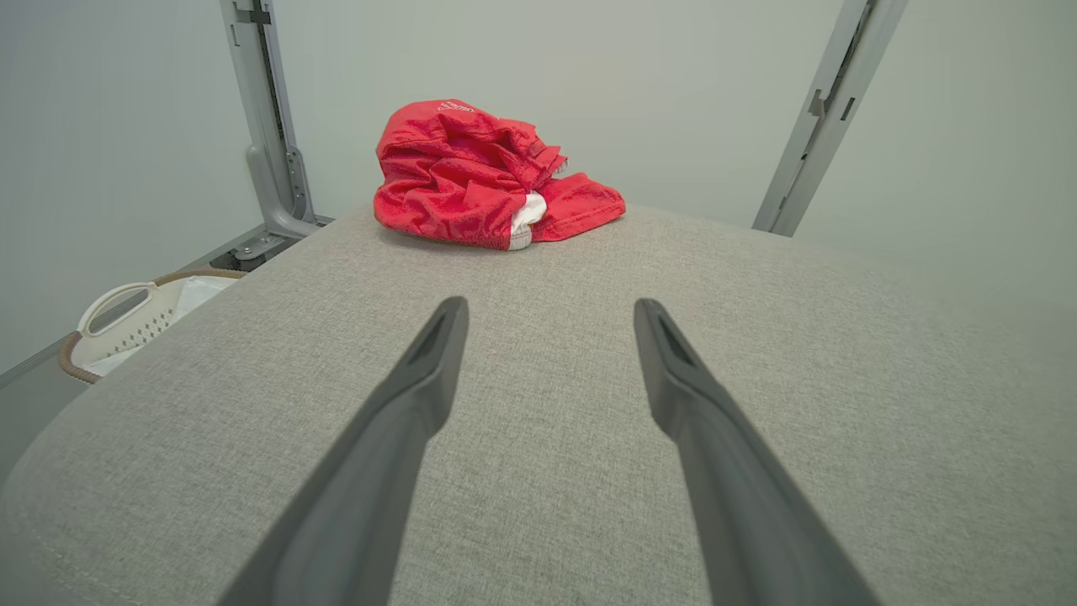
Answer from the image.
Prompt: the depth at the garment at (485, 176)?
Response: 36.2 cm.

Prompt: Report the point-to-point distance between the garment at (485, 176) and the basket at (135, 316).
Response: 63.0 cm.

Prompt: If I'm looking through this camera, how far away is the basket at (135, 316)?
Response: 59.5 cm.

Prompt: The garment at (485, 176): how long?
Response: 24.7 cm.

